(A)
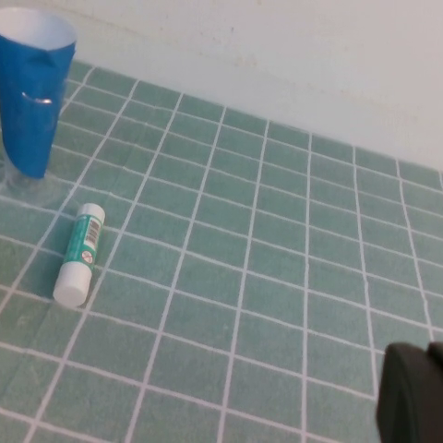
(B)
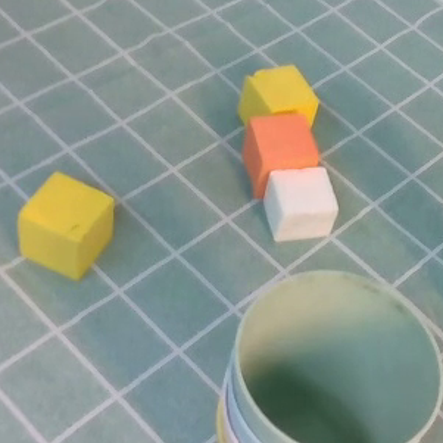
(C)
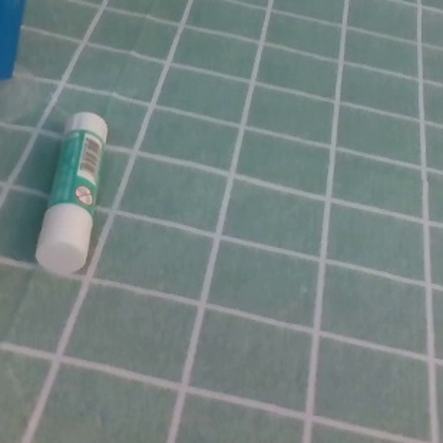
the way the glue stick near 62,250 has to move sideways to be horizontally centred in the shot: right.
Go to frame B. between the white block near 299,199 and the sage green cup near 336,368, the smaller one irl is the white block.
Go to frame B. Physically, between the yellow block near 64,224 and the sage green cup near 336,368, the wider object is the sage green cup.
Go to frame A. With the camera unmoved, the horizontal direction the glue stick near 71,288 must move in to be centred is right.
